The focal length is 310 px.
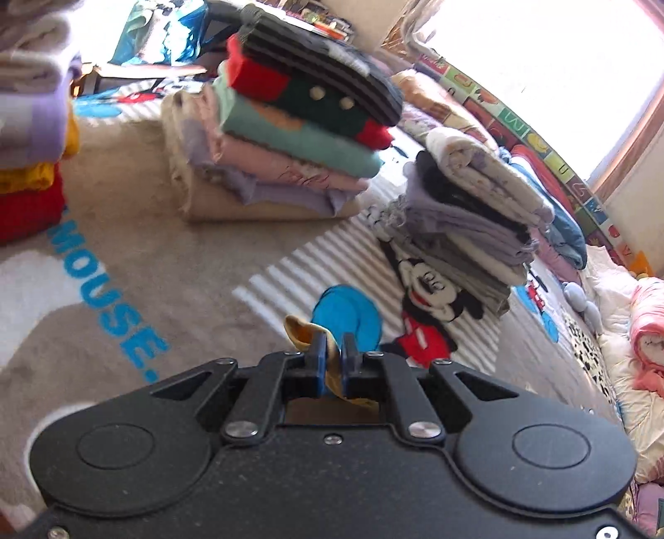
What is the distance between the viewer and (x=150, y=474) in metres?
0.041

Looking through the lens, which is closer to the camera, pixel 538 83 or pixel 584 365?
pixel 584 365

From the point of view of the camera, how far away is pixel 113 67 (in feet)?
2.175

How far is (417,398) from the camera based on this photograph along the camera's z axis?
0.070 meters

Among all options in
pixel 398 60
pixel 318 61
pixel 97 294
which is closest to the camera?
pixel 97 294

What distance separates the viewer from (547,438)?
0.049 m

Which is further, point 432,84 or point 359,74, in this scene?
point 432,84

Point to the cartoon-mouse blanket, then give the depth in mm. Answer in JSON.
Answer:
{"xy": [125, 249], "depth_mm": 219}

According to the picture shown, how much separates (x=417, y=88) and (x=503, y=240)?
1.039m

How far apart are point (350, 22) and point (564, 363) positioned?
199.2 cm

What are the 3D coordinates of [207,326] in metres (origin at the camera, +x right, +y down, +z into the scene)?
(-0.097, 0.046, 0.221)

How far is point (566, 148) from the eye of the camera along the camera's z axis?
1.317 meters

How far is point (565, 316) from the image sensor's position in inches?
29.87

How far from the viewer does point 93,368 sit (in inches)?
5.87

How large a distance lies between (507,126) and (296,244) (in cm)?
154.2

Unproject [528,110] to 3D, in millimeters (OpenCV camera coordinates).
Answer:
(1100, -887, 1339)

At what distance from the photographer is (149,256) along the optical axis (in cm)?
22.9

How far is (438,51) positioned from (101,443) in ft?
6.078
